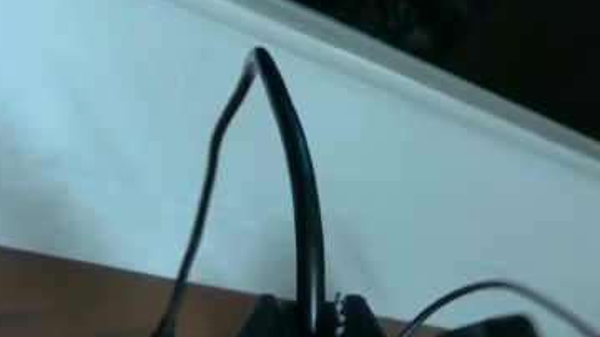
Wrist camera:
In terms of depth, which comes first from the camera: the spot at (92, 110) or the spot at (52, 224)? Tell me briefly.
Answer:
The spot at (92, 110), I think.
How much farther than the spot at (34, 219) is the spot at (424, 302) from the camera? Tell me briefly.
Answer:
Roughly 0.249 m.
If I'm looking through this camera, how far away is the spot at (208, 218)? Tell me briefly.
Answer:
Depth: 0.622 m.
From the camera, how far is the spot at (456, 131)? Answer in a sentence.
Answer:
That's 0.587 m.
What is the distance between the camera and the spot at (526, 73)? Answer in a sentence.
Answer:
It's 0.864 m away.
What's the spatial distance between the spot at (526, 73) and the spot at (92, 110)? Tell me briefly.
Answer:
Just about 0.677 m.
What distance is there between the spot at (52, 224) and the spot at (424, 302)? Tell me briefly.
Answer:
Looks like 0.535 m.
